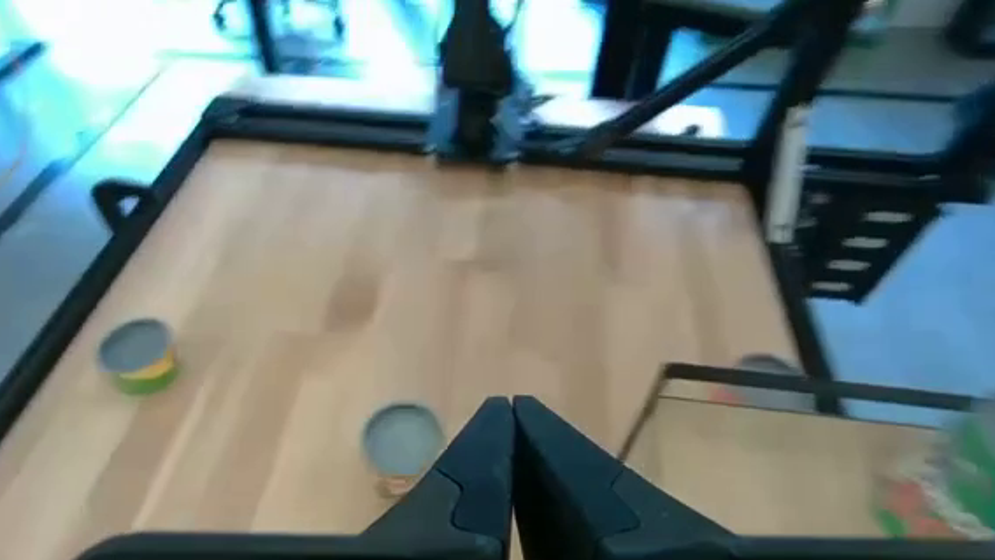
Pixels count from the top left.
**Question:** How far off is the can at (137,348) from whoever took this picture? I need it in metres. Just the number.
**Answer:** 0.520

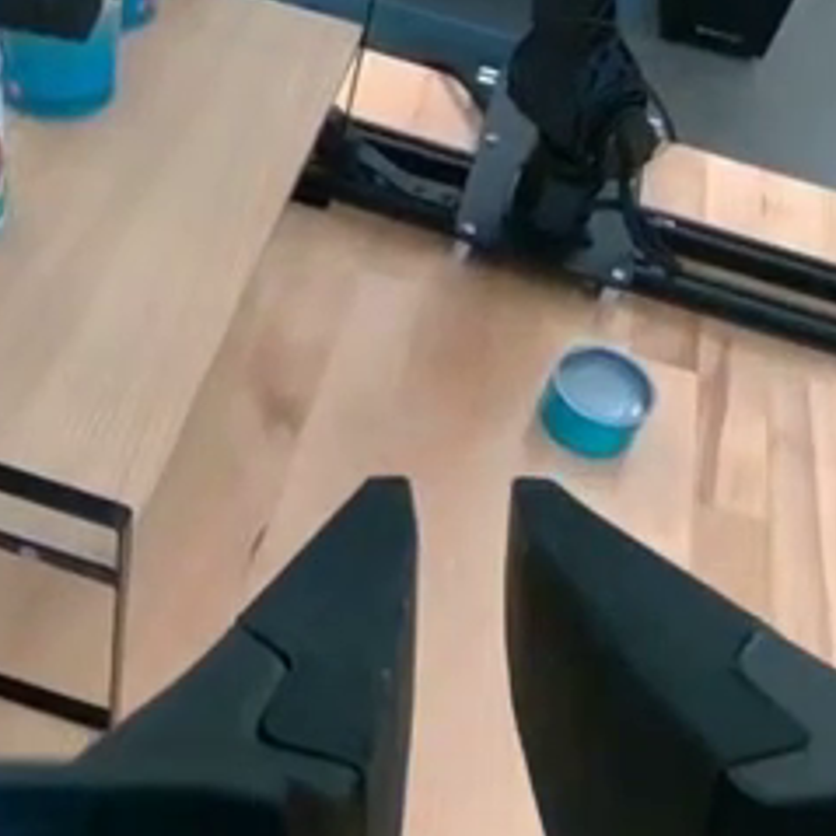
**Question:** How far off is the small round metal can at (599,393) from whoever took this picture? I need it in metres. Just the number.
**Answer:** 0.696

